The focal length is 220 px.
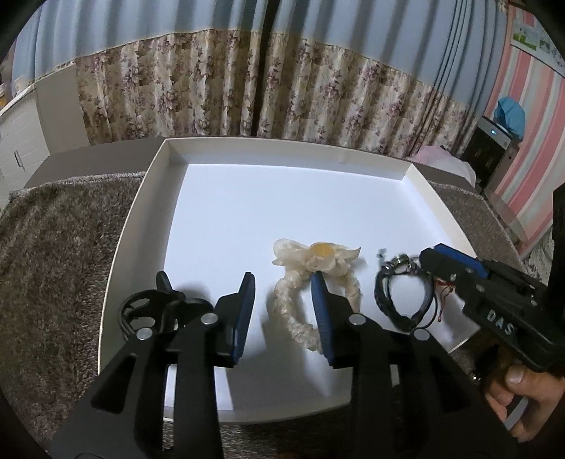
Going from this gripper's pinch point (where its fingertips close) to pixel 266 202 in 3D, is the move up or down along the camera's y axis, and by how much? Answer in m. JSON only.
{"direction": "up", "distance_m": 0.056}

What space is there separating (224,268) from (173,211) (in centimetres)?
7.5

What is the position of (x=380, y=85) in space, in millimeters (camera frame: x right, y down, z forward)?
(675, -959, 1158)

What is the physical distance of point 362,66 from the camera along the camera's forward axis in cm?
103.5

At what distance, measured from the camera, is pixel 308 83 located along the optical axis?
110.8 cm

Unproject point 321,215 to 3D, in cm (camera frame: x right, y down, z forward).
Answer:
(3.9, -0.9, 21.1)

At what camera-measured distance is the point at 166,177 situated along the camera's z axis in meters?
0.193

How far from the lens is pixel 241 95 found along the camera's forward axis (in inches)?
43.32

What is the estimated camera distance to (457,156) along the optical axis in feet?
4.754

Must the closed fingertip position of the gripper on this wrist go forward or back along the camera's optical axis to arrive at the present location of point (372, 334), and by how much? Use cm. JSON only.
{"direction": "back", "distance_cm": 6.5}

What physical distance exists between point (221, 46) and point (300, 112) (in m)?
0.647

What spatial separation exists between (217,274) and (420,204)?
269mm

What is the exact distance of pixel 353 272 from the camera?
0.568 feet

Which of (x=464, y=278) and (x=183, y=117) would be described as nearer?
(x=464, y=278)

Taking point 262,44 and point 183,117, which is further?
point 183,117

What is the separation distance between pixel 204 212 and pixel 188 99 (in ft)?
4.102

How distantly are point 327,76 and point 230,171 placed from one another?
1216mm

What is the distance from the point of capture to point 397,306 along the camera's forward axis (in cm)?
15.6

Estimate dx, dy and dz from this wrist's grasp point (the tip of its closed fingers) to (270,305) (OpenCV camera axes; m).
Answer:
(-0.008, 0.020, 0.013)

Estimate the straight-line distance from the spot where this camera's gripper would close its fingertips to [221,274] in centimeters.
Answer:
4.9

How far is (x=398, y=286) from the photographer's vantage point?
17.0cm

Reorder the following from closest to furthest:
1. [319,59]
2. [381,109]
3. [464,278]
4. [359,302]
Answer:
[464,278]
[359,302]
[319,59]
[381,109]

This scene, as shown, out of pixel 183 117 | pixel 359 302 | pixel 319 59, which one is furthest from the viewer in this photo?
pixel 183 117

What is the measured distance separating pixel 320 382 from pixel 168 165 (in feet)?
0.774

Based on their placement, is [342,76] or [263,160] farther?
[342,76]

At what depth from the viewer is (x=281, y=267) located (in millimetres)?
165

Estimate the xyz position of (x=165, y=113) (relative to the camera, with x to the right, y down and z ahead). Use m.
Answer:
(-0.723, -0.691, 1.080)
